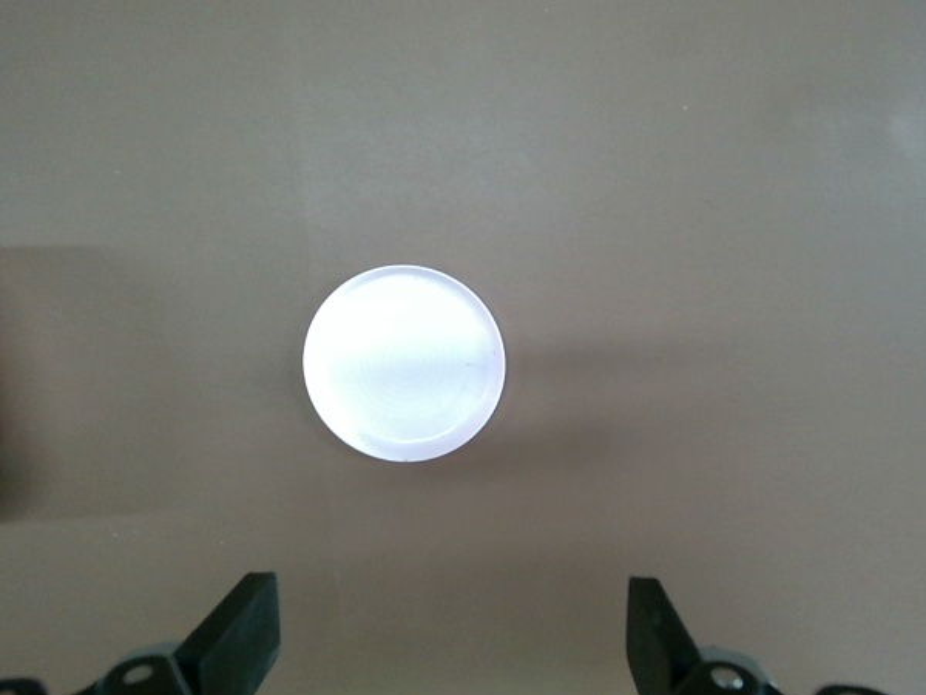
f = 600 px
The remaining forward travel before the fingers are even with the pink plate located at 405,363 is 410mm.
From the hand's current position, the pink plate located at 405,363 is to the left.
